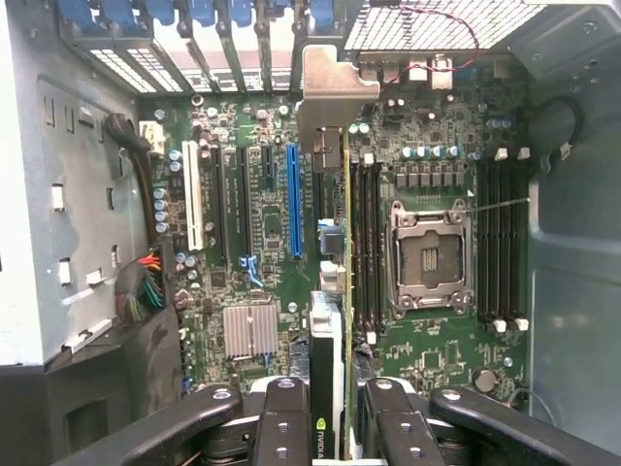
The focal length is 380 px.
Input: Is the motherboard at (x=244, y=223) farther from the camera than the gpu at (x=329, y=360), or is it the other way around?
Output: motherboard
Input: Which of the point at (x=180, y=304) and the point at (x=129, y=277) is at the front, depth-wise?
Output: point at (x=129, y=277)
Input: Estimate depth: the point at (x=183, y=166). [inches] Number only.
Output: 12.1
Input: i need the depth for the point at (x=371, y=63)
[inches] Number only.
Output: 11.8
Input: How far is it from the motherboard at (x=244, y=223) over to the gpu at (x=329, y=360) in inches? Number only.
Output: 8.2
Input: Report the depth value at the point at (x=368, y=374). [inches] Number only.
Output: 4.9
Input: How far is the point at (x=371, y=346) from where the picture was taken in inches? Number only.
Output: 13.3
